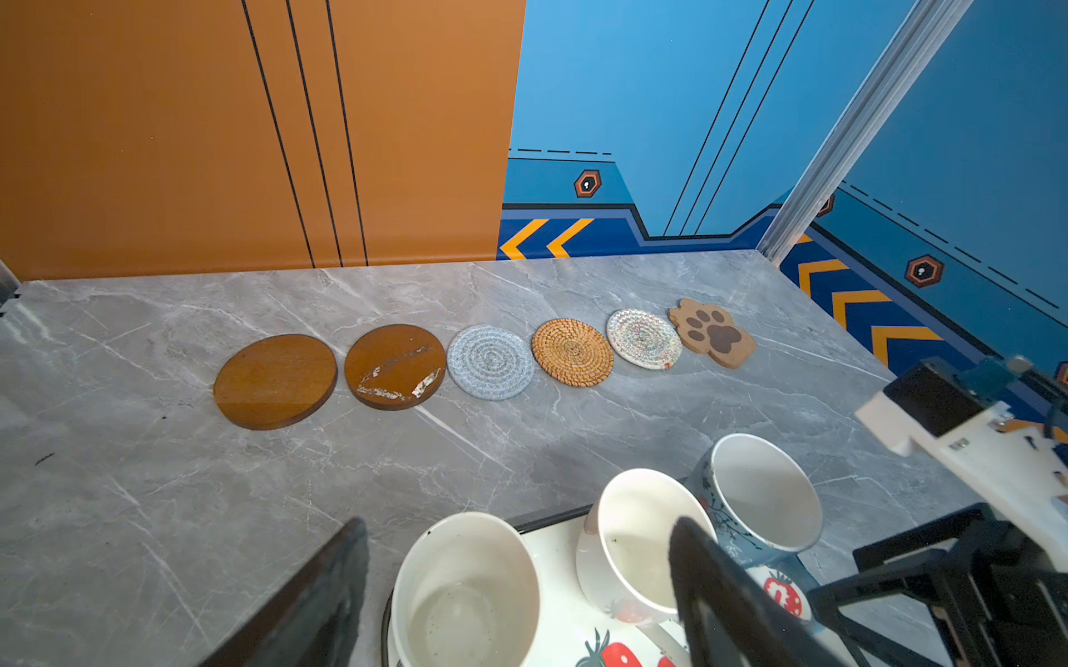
How wide must the gripper open to fit around the whitish round located at (643, 338)?
=> About 10.6 centimetres
Guess how far the tan round located at (572, 352) is from the lens.
=> About 48.3 centimetres
Which of these is closer to the viewer: the grey round located at (490, 362) or the whitish round located at (643, 338)?
=> The grey round
Tell me how far it is between the whitish round located at (643, 338) and the grey round located at (490, 362).
=> About 22.0 centimetres
